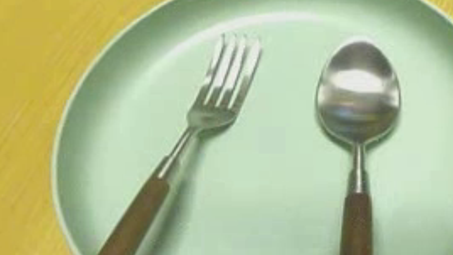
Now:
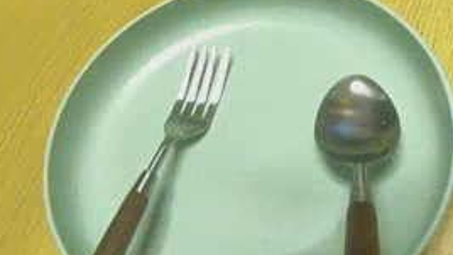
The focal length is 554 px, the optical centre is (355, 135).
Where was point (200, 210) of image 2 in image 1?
[223, 202]
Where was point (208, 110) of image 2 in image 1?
[235, 99]
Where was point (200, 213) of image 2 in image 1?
[223, 205]
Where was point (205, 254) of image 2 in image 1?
[228, 251]
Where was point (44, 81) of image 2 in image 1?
[54, 70]
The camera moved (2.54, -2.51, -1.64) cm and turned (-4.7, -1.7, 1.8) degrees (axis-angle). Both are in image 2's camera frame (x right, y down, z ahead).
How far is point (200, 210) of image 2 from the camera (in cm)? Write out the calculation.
In image 1: (223, 202)
Lens distortion: too large to triangulate
Depth by eye ≈ 26.4 cm
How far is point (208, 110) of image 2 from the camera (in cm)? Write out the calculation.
In image 1: (235, 99)
Lens distortion: too large to triangulate
Depth by eye ≈ 28.8 cm
